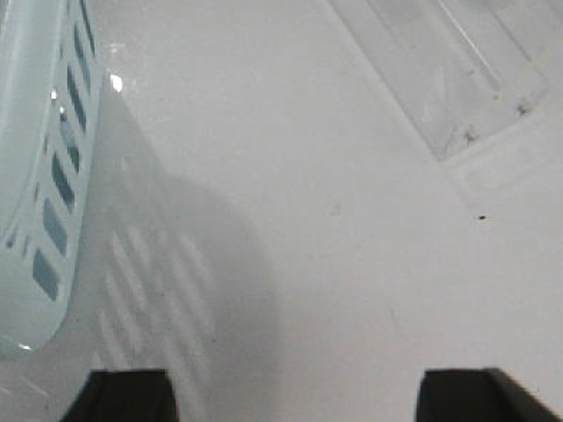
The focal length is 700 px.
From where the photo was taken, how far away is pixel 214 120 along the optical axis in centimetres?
36.3

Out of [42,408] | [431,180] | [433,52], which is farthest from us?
[433,52]

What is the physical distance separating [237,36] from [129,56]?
0.058 meters

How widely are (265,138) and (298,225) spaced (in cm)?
5.0

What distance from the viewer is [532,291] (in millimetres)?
334

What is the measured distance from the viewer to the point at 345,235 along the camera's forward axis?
34.2 cm

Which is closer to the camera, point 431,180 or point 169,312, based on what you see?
point 169,312

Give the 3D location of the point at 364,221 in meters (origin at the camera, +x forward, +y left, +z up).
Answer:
(0.345, -0.041, -0.005)

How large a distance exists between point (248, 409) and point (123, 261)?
3.60 inches

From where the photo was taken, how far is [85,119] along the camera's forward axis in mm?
322

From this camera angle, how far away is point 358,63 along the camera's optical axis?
37.8cm

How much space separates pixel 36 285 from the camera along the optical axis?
25.6 centimetres

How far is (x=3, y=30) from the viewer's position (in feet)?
0.527

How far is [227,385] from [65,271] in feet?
0.286

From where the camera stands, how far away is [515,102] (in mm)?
361

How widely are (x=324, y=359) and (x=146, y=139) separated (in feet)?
0.464

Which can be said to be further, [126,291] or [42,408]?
[126,291]

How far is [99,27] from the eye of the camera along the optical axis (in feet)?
1.248

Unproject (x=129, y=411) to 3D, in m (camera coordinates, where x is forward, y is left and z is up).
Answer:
(0.099, 0.021, -0.028)

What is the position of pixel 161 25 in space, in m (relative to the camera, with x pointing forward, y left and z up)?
(0.383, 0.064, 0.100)

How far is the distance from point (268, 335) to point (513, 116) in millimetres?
167

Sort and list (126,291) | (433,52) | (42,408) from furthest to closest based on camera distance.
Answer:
(433,52)
(126,291)
(42,408)

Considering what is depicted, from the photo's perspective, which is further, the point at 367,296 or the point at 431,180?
the point at 431,180
